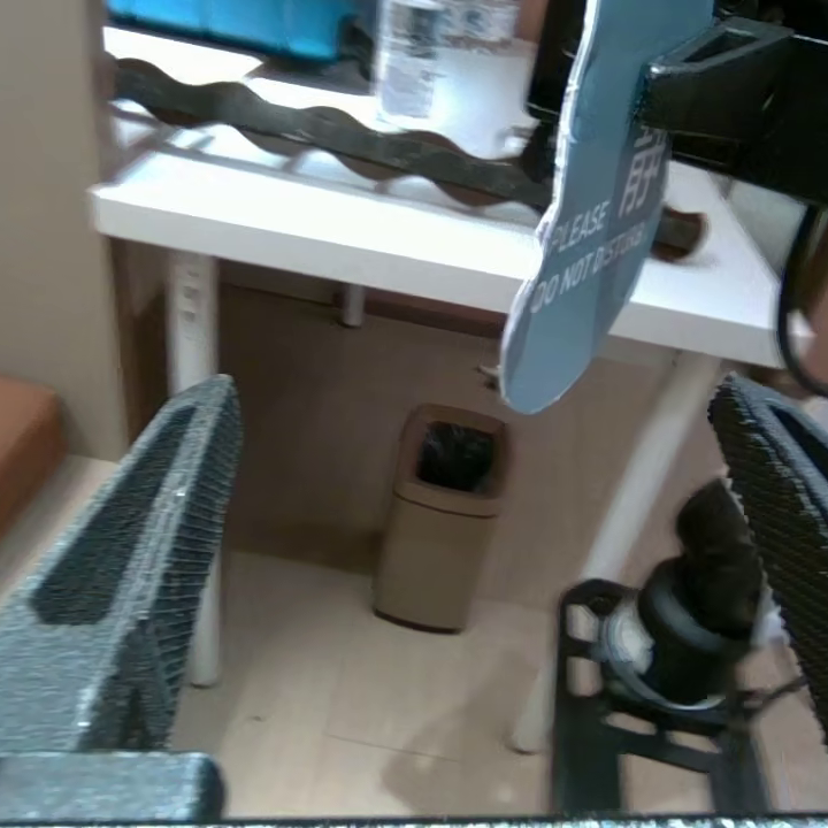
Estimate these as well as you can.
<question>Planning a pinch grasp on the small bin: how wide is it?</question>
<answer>~15.0 centimetres.</answer>
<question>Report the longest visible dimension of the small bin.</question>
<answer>~35.3 centimetres.</answer>
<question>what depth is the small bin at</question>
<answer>~104.7 centimetres.</answer>
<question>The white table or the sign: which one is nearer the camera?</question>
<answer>The sign.</answer>
